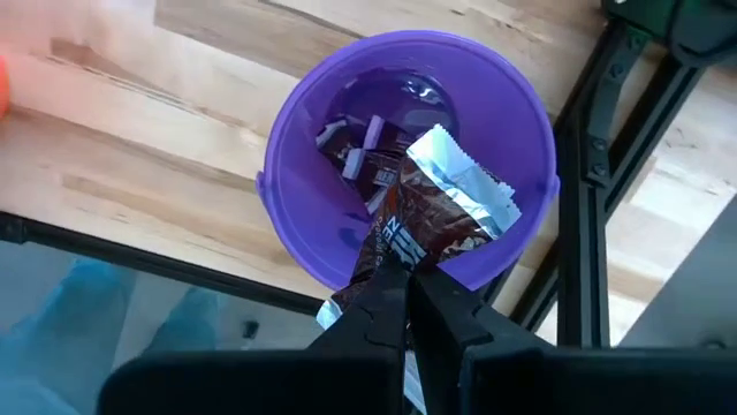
The purple basket at (498, 133) and the brown bar at (426, 213): which is further from the camera?

The purple basket

Need depth of the point at (92, 84) from the camera. Round it.

27 cm

Could you figure out which of the point at (127, 240) and the point at (16, 62) is farther away?

The point at (127, 240)

distance camera the point at (207, 171)
Round it.

30 cm

dist the purple basket at (498, 133) to the brown bar at (426, 213)? Round it.

14 cm

Is the point at (127, 194) out past 20 cm from the camera?

Yes

Estimate the camera's range to the point at (517, 240). Round it.

21 cm

